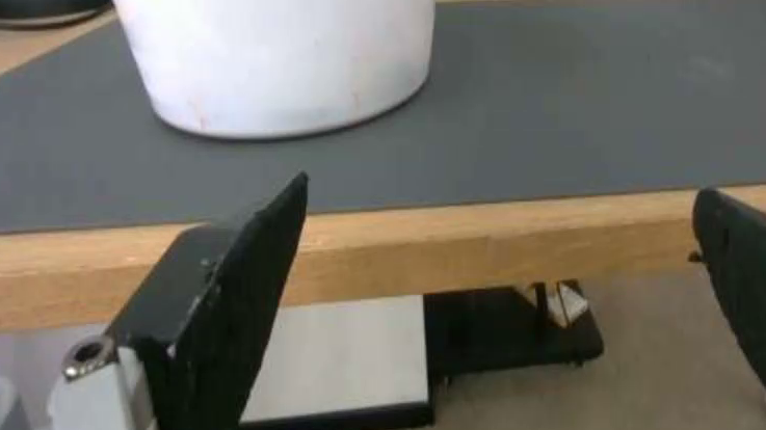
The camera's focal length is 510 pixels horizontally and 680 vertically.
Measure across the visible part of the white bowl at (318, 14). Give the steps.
Real span ≈ 18.2 cm
Edge pixels: (124, 29), (433, 6)
Span in pixels = √((433 − 124)² + (29 − 6)²) = 310 px
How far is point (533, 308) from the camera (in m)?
1.409
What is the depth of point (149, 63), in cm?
29.0
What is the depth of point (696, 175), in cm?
26.4
